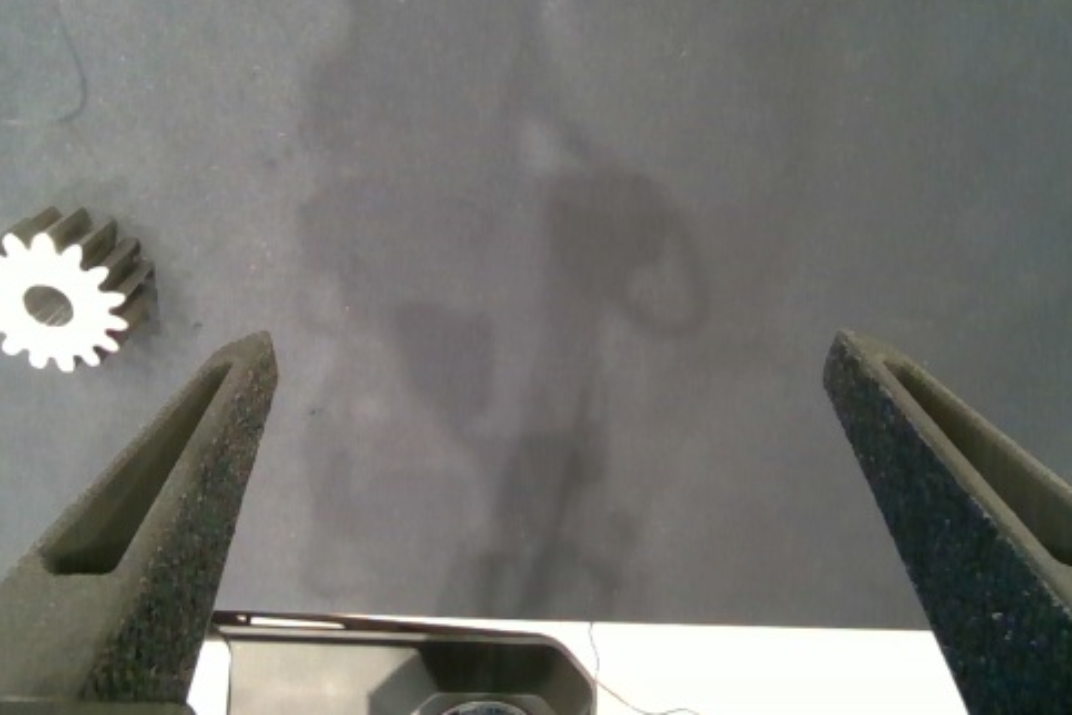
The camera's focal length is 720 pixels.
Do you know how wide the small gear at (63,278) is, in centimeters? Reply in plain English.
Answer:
The span of the small gear at (63,278) from edge to edge is 5.4 centimetres.
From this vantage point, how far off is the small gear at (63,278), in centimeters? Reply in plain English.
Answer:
The small gear at (63,278) appears at a camera distance of 23.3 centimetres.
